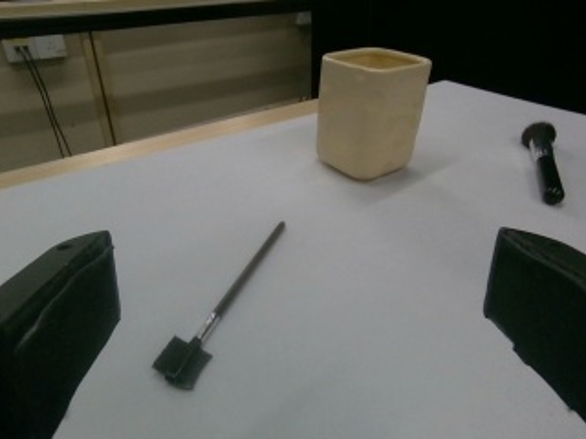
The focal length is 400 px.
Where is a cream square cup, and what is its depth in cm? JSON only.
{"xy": [372, 110], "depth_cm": 34.8}
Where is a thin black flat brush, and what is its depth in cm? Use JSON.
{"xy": [227, 302], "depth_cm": 25.8}
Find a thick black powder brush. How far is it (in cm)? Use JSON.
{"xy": [542, 163], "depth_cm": 39.7}
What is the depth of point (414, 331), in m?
0.239
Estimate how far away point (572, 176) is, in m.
0.404
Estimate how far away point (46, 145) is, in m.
1.356
